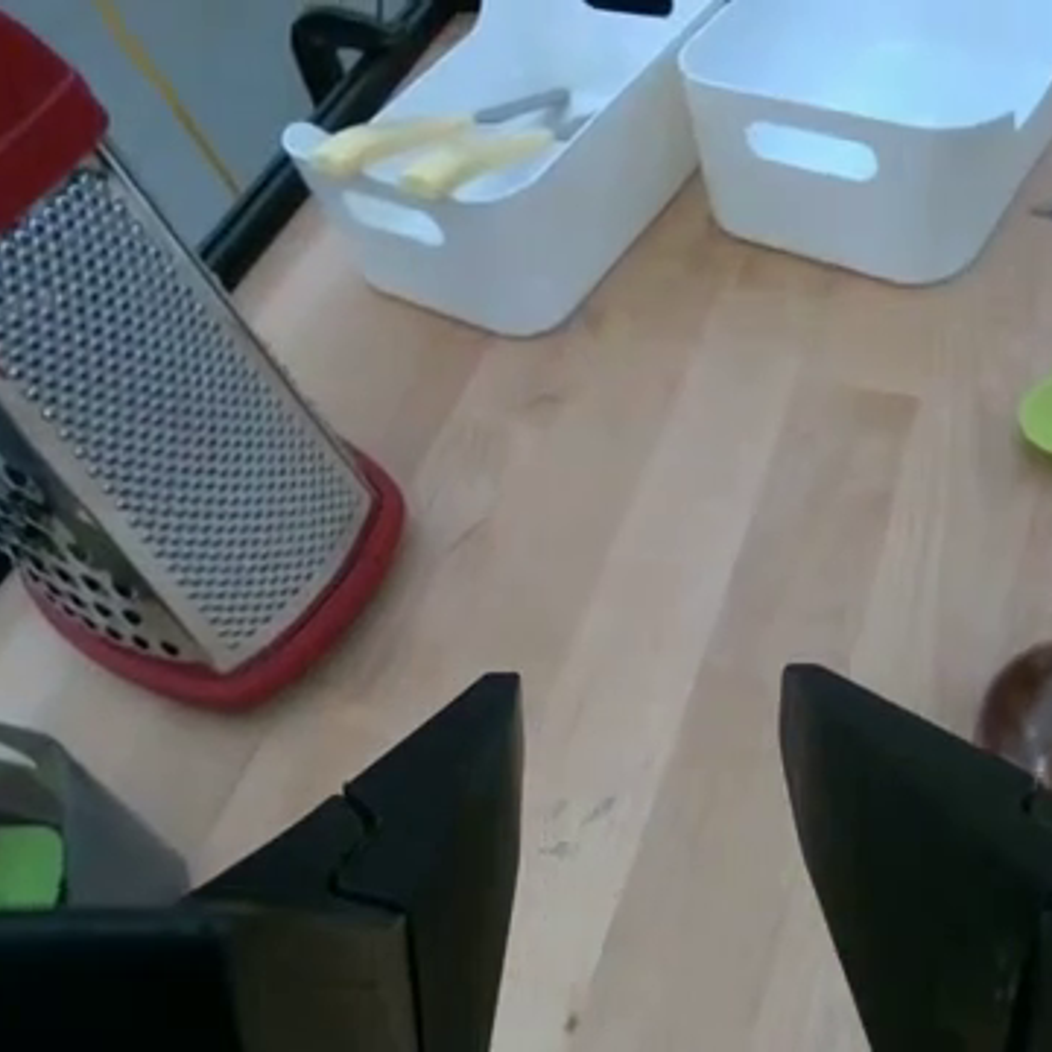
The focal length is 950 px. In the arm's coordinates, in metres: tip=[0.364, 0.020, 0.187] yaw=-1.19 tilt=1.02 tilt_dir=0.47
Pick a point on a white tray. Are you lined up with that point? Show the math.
White tray: at (828, 115)
Spot straight below the gripper: (694, 1031)
Offset right in the picture ≈ 0.080 m
Offset up in the picture ≈ 0.291 m
Picture right, in the arm's axes = (cos(yaw), sin(yaw)) = (cos(-1.19), sin(-1.19)) = (0.372, -0.928)
Picture up, in the arm's axes = (-sin(yaw), cos(yaw)) = (0.928, 0.372)
Move = offset right × picture right + offset up × picture up = 0.080 × (0.372, -0.928) + 0.291 × (0.928, 0.372) = (0.300, 0.034) m
Target = tip + move = (0.364, 0.020) + (0.300, 0.034) = (0.664, 0.054) m
Length of the move = √(0.300² + 0.034²) = 0.302 m
Lined up (within 0.02 m)? 0.302 ≥ 0.02, so no
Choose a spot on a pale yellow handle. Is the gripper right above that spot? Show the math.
Pale yellow handle: at (466, 159)
Spot straight below the gripper: (694, 1031)
Offset right in the picture ≈ -0.060 m
Offset up in the picture ≈ 0.301 m
Picture right, in the arm's axes = (cos(yaw), sin(yaw)) = (cos(-1.19), sin(-1.19)) = (0.372, -0.928)
Picture up, in the arm's axes = (-sin(yaw), cos(yaw)) = (0.928, 0.372)
Move = offset right × picture right + offset up × picture up = -0.060 × (0.372, -0.928) + 0.301 × (0.928, 0.372) = (0.257, 0.168) m
Target = tip + move = (0.364, 0.020) + (0.257, 0.168) = (0.621, 0.188) m
Length of the move = √(0.257² + 0.168²) = 0.307 m
Lined up (within 0.02 m)? 0.307 ≥ 0.02, so no
